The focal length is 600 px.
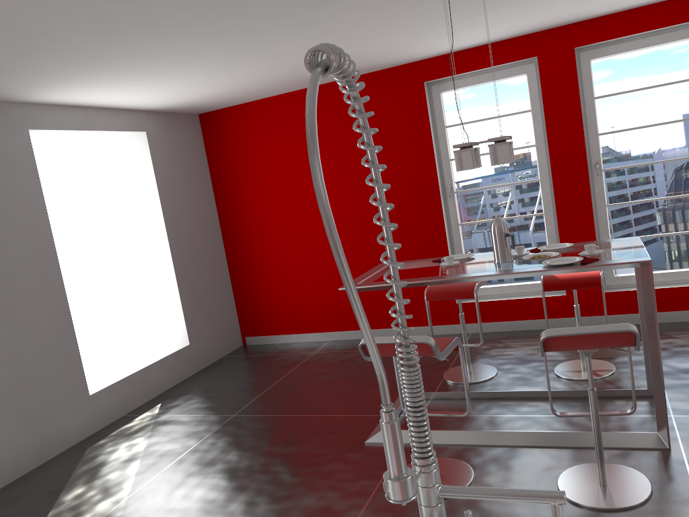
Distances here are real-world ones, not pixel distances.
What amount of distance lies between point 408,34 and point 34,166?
9.71ft

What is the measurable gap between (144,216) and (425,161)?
2.78m

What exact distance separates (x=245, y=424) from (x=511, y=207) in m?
3.06

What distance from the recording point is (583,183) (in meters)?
5.14

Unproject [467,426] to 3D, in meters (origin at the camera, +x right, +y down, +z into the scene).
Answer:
(0.77, 1.05, 3.74)

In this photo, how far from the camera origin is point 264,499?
3258 millimetres

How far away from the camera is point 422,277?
11.6 feet

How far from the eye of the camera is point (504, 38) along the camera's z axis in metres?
5.09

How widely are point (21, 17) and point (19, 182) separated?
196cm

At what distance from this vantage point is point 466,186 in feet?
18.5

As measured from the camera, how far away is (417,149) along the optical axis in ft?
18.5

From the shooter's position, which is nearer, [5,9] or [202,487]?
[5,9]

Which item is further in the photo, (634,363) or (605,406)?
(634,363)

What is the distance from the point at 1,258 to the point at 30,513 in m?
1.72

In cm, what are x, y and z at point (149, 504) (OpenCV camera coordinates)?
(-112, 141, 342)

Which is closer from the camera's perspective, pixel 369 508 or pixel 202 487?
pixel 369 508

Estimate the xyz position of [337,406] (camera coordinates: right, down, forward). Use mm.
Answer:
(-53, 1100, 4444)

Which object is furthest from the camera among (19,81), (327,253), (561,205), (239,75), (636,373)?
(327,253)

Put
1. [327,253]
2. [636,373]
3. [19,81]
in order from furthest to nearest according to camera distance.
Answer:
[327,253] > [636,373] > [19,81]

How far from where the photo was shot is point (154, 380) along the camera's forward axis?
5422mm

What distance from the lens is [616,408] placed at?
3634mm

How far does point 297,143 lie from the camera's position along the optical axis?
6.08 m

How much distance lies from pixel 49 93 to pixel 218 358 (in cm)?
312
